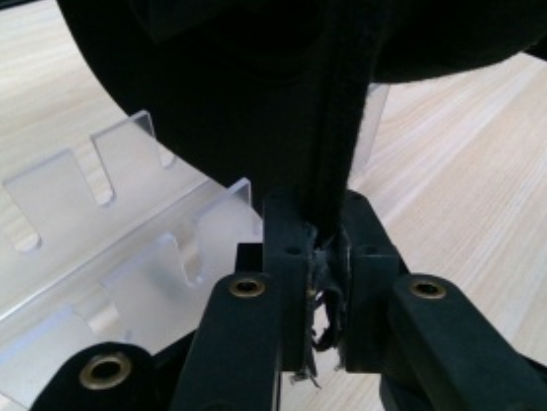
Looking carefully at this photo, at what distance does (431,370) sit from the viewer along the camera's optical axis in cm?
5.9

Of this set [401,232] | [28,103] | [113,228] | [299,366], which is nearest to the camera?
[299,366]

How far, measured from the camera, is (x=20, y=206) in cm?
17.3

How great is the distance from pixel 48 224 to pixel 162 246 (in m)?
0.071

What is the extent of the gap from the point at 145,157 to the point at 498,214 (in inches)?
8.33

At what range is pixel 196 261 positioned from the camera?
17.8 cm

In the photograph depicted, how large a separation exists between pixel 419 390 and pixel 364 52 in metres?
0.056

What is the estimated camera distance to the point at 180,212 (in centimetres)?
24.9

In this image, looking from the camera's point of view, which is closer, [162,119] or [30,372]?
[30,372]

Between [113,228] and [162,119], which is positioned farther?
[113,228]

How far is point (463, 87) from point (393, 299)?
346 millimetres

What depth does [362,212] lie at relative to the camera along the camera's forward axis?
0.098 metres

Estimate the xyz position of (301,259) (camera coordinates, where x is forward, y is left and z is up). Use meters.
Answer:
(0.081, -0.005, -0.010)

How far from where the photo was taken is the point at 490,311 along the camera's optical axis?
217 mm

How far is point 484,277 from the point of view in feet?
0.757

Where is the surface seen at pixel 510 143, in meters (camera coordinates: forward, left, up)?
(0.315, -0.176, 0.046)

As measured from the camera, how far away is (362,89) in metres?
0.074
